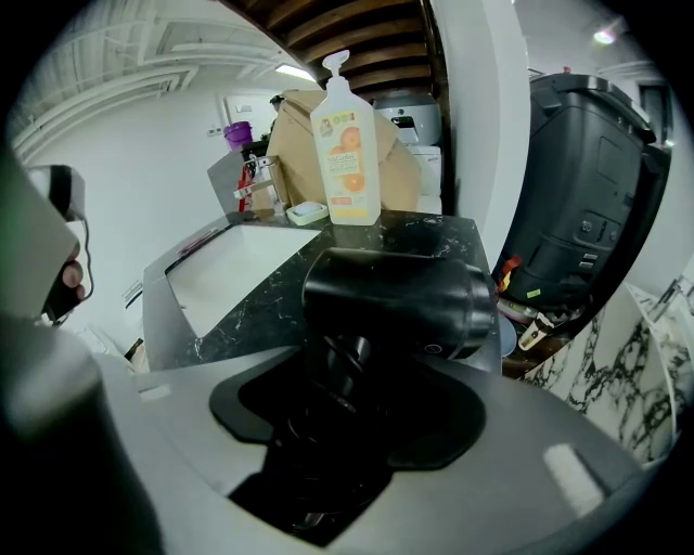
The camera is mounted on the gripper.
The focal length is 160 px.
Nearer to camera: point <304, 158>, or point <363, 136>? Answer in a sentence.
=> Pretty sure it's point <363, 136>.
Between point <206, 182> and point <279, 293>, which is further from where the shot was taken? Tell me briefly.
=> Point <206, 182>.
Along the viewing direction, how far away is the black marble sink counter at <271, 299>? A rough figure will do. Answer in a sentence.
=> The depth is 194 mm.
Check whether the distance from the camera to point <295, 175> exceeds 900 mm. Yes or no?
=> no
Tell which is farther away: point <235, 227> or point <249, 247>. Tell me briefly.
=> Point <235, 227>, by depth.
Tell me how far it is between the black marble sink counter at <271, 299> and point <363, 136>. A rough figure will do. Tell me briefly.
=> Looks like 269 mm.
